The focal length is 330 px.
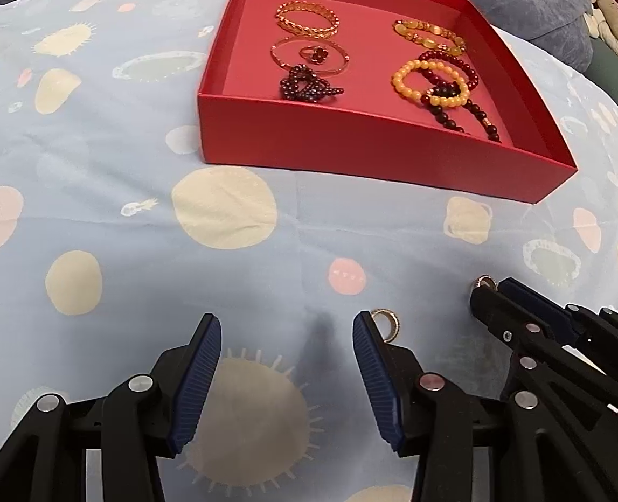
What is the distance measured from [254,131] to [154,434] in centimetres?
13.2

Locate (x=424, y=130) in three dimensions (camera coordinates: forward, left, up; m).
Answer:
(0.148, -0.058, 0.058)

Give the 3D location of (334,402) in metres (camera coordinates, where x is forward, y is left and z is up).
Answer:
(0.140, -0.013, -0.069)

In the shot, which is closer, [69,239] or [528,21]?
[69,239]

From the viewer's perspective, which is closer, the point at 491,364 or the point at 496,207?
the point at 491,364

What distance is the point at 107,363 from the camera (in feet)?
0.413

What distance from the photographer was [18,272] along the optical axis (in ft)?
0.419

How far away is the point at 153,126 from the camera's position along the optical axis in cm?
17.5

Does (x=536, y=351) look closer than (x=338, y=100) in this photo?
Yes

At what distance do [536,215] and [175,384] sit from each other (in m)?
0.255

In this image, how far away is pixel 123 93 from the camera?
182mm

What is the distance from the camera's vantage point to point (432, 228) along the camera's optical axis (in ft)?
0.604

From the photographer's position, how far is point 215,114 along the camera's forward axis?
0.137m

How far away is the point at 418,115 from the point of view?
0.222m

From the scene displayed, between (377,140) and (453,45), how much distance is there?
0.241 m

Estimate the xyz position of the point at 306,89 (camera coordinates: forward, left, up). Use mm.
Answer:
(200, 0, 106)

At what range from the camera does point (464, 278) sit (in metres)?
0.177

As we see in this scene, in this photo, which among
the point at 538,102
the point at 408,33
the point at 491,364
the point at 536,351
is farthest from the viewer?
the point at 408,33

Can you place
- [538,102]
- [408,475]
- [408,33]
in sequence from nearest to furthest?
[408,475] < [538,102] < [408,33]

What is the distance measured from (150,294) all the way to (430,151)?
15.9cm

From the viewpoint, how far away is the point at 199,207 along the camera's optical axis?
16.2cm

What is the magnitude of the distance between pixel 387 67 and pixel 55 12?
0.371 metres

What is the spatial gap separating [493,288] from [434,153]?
8.5cm
